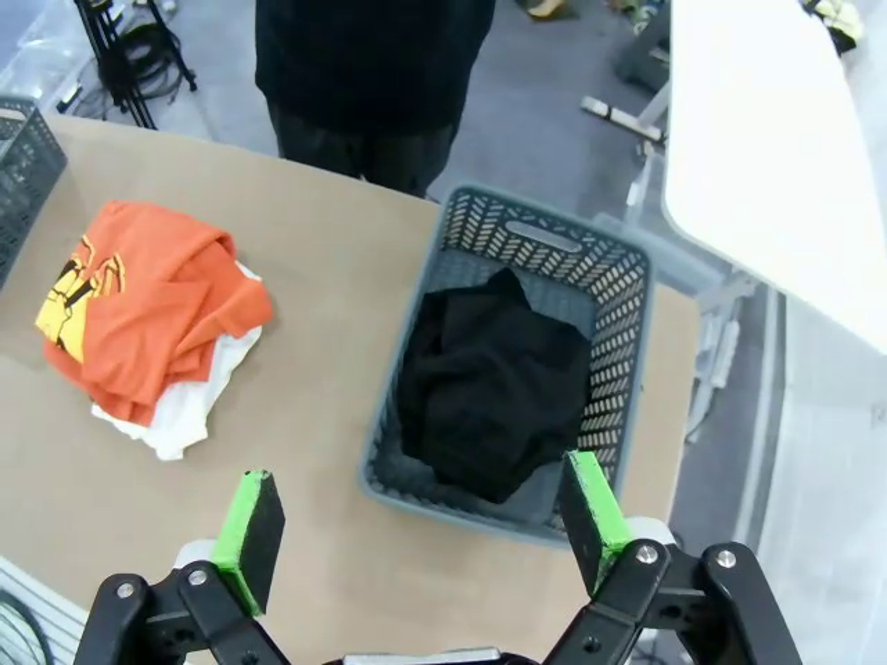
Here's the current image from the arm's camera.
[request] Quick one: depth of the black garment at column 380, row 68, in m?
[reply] About 0.592 m from the camera.
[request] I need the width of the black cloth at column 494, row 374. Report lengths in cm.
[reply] Close to 16.1 cm.
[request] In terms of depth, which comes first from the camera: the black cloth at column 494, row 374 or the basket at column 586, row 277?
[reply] That's the black cloth.
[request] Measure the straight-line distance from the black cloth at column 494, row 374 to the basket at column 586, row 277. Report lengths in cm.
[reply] Looks like 22.1 cm.
